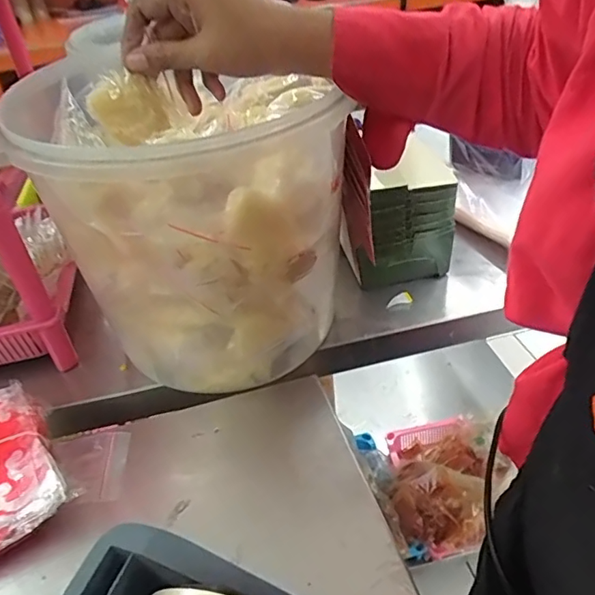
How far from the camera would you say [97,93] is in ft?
1.257

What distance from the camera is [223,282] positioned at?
424 millimetres

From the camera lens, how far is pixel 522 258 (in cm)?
26.8

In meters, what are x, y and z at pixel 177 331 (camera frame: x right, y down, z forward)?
(-0.105, 0.030, 0.463)

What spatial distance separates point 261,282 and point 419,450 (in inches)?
33.29

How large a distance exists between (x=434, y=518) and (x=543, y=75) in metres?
0.831

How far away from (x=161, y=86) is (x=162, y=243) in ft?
0.405

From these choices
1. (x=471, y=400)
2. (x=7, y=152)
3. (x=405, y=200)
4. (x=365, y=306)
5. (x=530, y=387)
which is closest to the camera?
(x=7, y=152)

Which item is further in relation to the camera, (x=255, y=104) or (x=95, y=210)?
(x=255, y=104)

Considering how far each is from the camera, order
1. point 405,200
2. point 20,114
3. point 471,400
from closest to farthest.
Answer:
point 20,114
point 405,200
point 471,400

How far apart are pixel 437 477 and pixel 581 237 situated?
0.894 m

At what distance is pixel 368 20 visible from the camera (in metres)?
0.382

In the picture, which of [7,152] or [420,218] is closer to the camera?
[7,152]

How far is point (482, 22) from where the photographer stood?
394mm

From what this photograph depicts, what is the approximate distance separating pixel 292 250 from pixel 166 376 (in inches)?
7.37

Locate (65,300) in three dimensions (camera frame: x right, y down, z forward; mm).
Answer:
(-249, 4, 571)

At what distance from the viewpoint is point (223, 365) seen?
488 mm

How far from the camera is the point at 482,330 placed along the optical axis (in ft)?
1.936

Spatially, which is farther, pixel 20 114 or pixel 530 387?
pixel 20 114

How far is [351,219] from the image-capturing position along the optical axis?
1.861 ft

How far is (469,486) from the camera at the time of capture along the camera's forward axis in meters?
0.990

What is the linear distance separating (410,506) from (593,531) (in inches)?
32.00

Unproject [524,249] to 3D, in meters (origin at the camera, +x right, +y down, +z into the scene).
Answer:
(0.112, -0.024, 0.264)
